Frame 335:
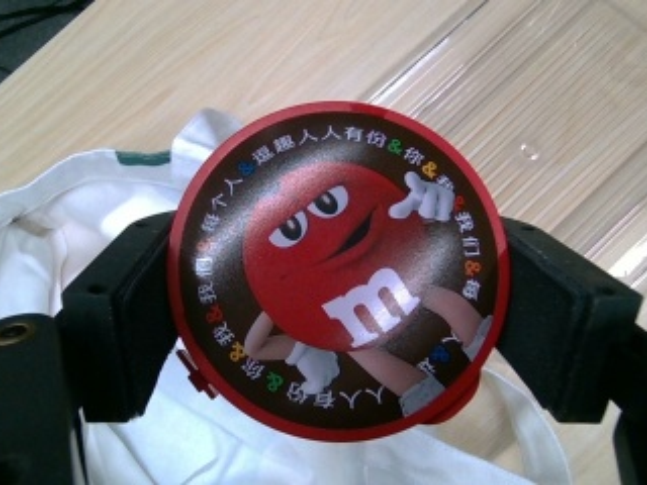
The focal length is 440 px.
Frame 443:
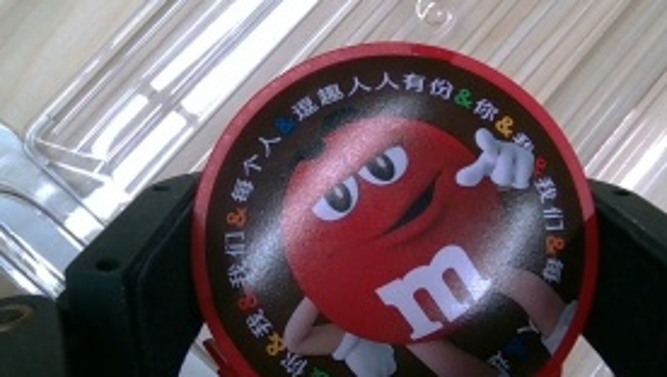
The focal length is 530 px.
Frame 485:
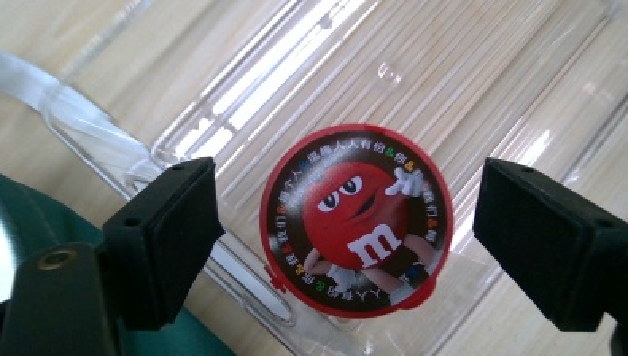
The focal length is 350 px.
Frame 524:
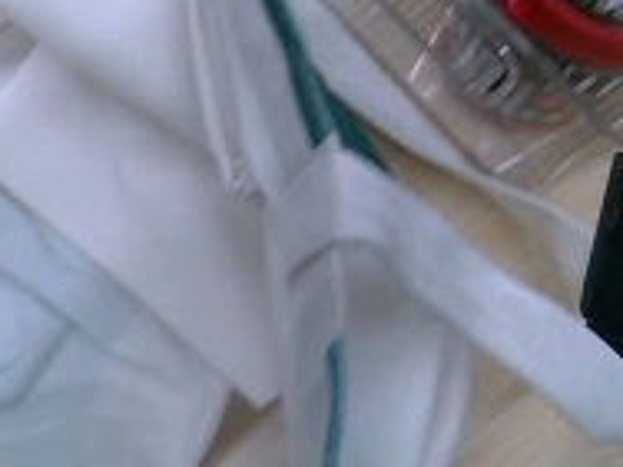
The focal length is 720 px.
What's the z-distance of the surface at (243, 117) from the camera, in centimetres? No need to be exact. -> 20 cm
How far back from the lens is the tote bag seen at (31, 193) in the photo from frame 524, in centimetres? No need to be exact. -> 25 cm
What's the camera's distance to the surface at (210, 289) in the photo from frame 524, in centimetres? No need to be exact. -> 23 cm
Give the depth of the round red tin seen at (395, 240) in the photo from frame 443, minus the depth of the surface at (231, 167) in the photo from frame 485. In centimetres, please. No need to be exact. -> -12 cm
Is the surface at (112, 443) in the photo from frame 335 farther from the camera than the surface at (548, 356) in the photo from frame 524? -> Yes
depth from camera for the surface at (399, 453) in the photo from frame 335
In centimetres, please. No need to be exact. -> 19 cm
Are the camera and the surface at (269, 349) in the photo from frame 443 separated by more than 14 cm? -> No
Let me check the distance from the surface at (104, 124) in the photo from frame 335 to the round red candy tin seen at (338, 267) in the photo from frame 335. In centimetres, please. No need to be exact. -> 33 cm
